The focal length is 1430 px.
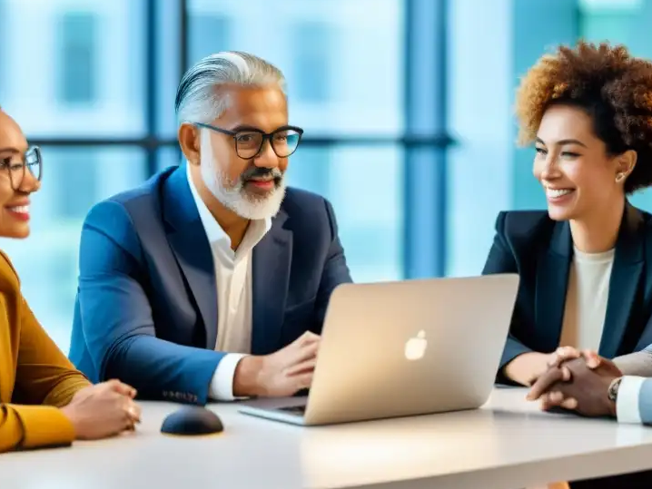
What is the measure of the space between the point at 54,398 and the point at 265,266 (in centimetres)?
69

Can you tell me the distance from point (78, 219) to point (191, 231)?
3.87 metres

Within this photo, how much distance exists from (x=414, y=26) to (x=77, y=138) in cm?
258

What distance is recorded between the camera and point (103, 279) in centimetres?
291

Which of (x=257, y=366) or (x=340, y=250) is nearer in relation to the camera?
(x=257, y=366)

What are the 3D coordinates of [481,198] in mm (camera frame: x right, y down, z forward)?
(836, -248, 7659)

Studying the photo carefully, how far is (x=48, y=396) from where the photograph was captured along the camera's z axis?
261cm

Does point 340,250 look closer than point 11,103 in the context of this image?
Yes

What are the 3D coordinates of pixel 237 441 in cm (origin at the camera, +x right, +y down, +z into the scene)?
(-14, 32, 234)

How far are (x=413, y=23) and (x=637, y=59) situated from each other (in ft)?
14.8

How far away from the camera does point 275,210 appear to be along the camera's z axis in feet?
10.2

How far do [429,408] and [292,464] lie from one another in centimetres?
54

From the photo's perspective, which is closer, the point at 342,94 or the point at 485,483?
the point at 485,483

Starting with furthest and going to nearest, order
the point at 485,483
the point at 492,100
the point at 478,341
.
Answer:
the point at 492,100 → the point at 478,341 → the point at 485,483

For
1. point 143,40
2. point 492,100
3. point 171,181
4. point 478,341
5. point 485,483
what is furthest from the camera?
point 492,100

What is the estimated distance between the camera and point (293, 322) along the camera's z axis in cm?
316

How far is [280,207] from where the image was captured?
127 inches

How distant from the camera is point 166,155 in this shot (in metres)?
6.35

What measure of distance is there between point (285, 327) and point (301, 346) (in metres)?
0.46

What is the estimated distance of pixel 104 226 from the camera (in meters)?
2.97

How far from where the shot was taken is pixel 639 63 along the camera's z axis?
3.35 meters

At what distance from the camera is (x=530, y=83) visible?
3359 mm

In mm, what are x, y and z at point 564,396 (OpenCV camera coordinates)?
(439, 279, 2632)
